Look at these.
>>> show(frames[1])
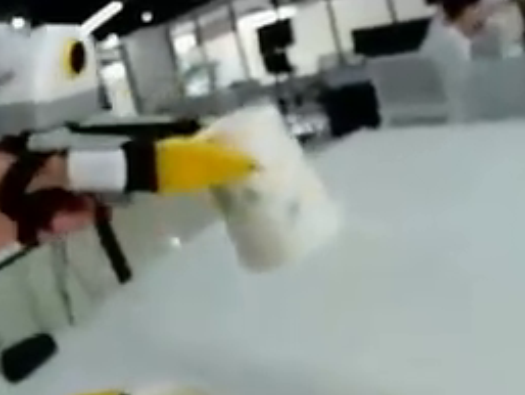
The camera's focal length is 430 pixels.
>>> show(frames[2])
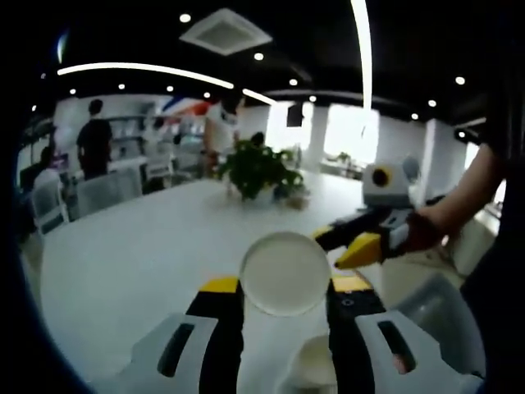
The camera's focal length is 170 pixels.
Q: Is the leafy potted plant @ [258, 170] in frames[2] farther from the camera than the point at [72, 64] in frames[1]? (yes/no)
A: yes
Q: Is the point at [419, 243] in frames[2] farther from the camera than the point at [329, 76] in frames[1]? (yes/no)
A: no
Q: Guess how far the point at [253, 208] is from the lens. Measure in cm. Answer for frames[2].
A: 82.0cm
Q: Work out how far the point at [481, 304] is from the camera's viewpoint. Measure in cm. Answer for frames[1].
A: 39.3cm
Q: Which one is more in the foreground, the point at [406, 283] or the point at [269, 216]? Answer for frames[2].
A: the point at [406, 283]
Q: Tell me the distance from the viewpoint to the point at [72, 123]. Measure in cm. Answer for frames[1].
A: 26.8cm
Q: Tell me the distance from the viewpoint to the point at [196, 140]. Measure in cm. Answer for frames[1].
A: 23.6cm
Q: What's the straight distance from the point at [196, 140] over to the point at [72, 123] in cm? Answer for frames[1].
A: 9.8cm
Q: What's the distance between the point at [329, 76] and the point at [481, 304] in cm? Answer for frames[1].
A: 514.0cm
